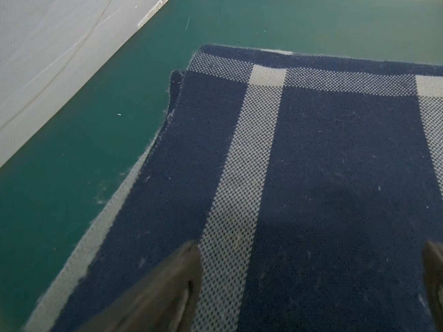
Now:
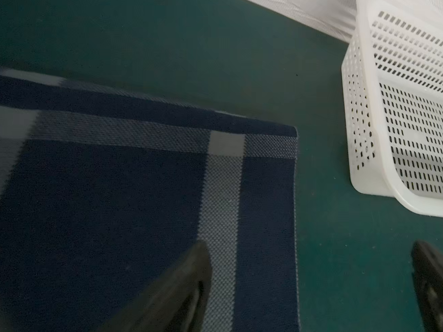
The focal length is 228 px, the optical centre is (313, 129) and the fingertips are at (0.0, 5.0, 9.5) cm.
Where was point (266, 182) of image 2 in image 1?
out of view
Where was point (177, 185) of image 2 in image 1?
[398, 122]
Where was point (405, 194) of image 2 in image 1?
out of view
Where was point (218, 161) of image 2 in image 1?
[430, 102]
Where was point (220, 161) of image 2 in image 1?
[432, 102]
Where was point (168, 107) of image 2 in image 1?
[371, 60]
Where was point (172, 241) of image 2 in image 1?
[410, 171]
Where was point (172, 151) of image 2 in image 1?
[384, 95]
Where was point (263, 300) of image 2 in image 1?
out of view
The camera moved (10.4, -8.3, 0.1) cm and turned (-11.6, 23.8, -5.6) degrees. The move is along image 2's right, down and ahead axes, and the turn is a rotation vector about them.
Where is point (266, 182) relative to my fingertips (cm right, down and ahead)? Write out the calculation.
In image 1: out of view, so can't triangulate
Depth ≈ 21.7 cm
Right of the camera ≈ -4.6 cm
Down from the camera ≈ 4.7 cm
From the fingertips = (right, down, depth) − fingertips = (-4.6, 4.7, 21.7) − (0.0, 5.0, 9.5) = (-4.6, -0.3, 12.2) cm
If I closed now, would that point be between the fingertips? no
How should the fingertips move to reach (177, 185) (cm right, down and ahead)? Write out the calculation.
In image 1: (398, 122)
Lens distortion: small
Corrected for the turn = (398, 122) rotated by (11.6, -23.8, 5.6) degrees = (303, 80)
Shift in x = 303 − 177 = 126 px
Pixels from centre = 303 − 313 = -10 px
Depth = (focal length × move right − pixels from centre × move ahead) ÷ shift = (228 × 10.4 − (-10) × 0.1) ÷ 126 = (2371.2 − (-1)) ÷ 126 = 2372.2 ÷ 126 = 18.8 cm
Right of the camera ≈ -11.3 cm
Down from the camera ≈ 4.4 cm
From the fingertips = (right, down, depth) − fingertips = (-11.3, 4.4, 18.8) − (0.0, 5.0, 9.5) = (-11.3, -0.6, 9.3) cm
If I closed now, would that point be between the fingertips? no
